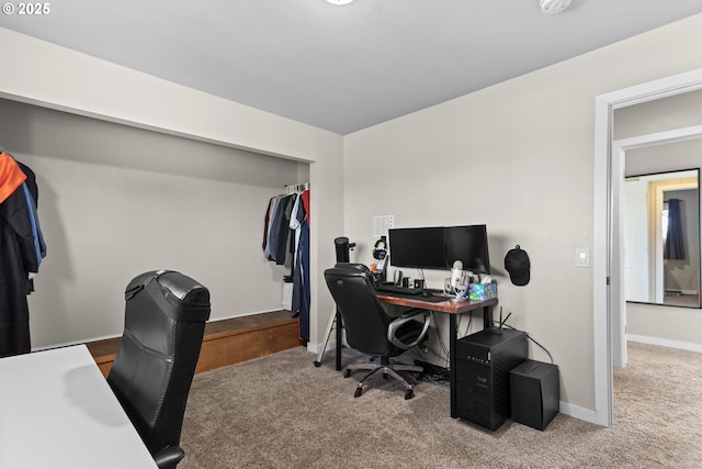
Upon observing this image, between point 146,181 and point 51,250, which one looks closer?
point 51,250

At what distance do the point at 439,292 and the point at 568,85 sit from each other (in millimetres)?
1871

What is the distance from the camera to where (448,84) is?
291 cm

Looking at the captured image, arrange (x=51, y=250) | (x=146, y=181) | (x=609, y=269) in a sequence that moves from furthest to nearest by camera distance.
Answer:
(x=146, y=181) > (x=51, y=250) > (x=609, y=269)

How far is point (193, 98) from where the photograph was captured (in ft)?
9.65

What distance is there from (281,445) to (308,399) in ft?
2.01

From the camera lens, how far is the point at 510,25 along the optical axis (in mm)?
2125

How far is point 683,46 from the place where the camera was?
82.3 inches

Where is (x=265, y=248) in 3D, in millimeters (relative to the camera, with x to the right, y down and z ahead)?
(-1048, 176, 4375)

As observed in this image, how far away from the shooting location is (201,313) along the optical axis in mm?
967

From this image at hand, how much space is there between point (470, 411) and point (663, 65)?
2.47 meters

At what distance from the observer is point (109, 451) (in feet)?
2.57

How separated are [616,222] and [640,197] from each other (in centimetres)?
123

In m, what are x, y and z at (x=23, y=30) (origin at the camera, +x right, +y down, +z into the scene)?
(-1.97, -1.23, 2.13)

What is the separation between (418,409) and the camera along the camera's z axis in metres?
2.58

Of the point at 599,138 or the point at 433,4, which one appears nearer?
the point at 433,4

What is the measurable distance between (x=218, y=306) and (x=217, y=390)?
1.38m

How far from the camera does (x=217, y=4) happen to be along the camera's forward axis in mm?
1912

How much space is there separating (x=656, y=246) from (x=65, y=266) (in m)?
6.25

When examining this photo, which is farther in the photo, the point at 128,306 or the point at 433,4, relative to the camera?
the point at 433,4

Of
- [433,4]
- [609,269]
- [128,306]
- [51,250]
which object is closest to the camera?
[128,306]

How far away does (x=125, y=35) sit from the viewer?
86.3 inches

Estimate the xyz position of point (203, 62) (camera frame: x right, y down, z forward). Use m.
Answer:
(-1.04, -1.22, 2.50)
